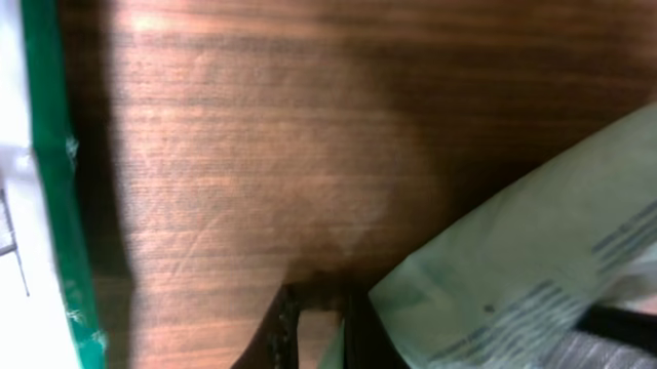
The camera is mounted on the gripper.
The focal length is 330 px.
The surface at x=326, y=121 is how far from the camera? -> 7.5 cm.
What's the depth to the surface at x=266, y=151? -> 7.6 cm.
Find the depth of the surface at x=546, y=90. -> 8.0 cm.
Along the viewing direction, how far away is the surface at x=241, y=95? -> 6.9 cm.
Estimate the true distance between the surface at x=424, y=15 and the surface at x=266, y=151. -> 4.4 cm.
Can you tell if the surface at x=447, y=132 is more than 14 cm away from the camera? -> No.
camera to the surface at x=424, y=15 distance pls -> 6.7 cm.
